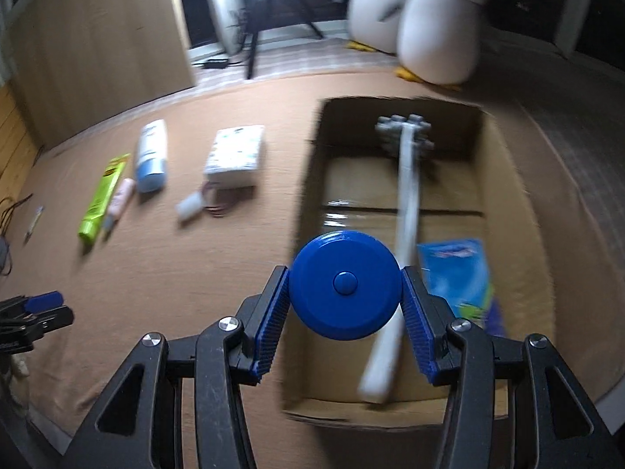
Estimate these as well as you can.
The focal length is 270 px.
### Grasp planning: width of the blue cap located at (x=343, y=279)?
1.8 inches.

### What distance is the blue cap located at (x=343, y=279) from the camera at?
4.2 inches.

